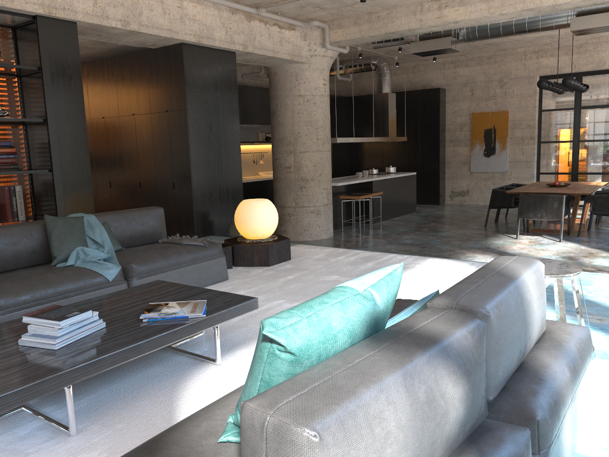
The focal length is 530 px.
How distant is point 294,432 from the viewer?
97 cm

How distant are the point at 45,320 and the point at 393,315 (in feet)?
5.32

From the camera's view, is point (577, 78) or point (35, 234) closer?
point (35, 234)

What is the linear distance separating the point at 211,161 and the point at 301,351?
6.34 meters

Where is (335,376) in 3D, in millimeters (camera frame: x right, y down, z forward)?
(68, 322, 1151)

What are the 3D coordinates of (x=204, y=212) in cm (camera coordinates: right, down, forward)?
(-138, -23, 728)

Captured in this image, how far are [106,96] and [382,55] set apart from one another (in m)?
7.43

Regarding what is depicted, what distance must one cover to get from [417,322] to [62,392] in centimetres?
199

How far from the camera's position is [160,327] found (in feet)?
8.62

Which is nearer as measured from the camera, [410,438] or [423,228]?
[410,438]

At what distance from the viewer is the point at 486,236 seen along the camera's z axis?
29.9 ft

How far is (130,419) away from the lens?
2.33 metres

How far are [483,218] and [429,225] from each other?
5.00 ft

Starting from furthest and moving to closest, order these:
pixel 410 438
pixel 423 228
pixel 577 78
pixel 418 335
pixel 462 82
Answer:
pixel 462 82
pixel 577 78
pixel 423 228
pixel 418 335
pixel 410 438

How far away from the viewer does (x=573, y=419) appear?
1938 mm

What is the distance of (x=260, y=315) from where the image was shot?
3.76 meters

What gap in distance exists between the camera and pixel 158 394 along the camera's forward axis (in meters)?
2.57

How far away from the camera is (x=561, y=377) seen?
73.0 inches

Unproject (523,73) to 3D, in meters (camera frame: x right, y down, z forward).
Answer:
(5.24, -3.72, 12.66)

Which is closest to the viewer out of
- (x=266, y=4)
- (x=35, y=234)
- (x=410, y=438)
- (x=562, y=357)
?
(x=410, y=438)

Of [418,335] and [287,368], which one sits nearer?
[287,368]

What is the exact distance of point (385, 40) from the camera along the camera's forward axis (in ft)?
29.5

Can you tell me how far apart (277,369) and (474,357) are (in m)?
0.56
